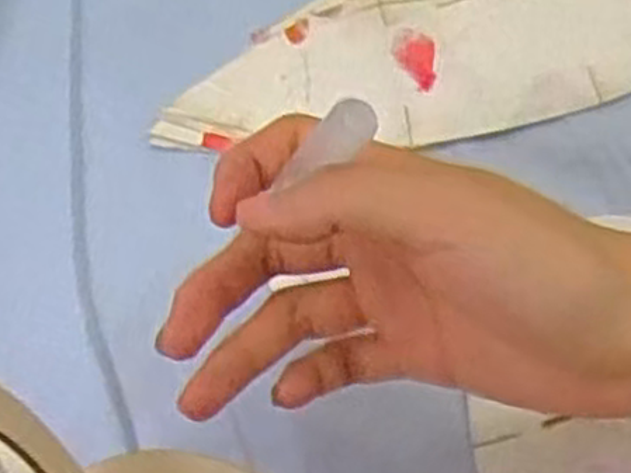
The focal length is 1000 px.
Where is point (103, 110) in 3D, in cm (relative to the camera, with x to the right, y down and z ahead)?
(-9.3, -5.7, 48.6)

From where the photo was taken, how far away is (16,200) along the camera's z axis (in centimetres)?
47.4

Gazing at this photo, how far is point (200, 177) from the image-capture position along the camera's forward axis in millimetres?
468

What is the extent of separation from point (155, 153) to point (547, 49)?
18.3cm

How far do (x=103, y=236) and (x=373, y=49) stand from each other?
0.14m

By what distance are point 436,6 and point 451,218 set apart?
22.8 cm

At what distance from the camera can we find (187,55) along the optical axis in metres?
0.50

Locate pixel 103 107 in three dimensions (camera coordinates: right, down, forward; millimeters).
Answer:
(-93, -58, 487)

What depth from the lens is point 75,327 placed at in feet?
1.48

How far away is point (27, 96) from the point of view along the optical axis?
0.49m

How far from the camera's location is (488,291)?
0.869 feet

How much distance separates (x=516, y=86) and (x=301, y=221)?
0.20 metres

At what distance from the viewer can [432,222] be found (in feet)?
0.88

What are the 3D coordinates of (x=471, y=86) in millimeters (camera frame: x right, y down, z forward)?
(71, -68, 452)

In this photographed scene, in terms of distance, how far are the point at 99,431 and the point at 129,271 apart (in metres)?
0.07

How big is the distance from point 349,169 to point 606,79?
0.21 meters

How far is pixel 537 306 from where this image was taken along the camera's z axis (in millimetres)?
261

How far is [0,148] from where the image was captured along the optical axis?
484mm
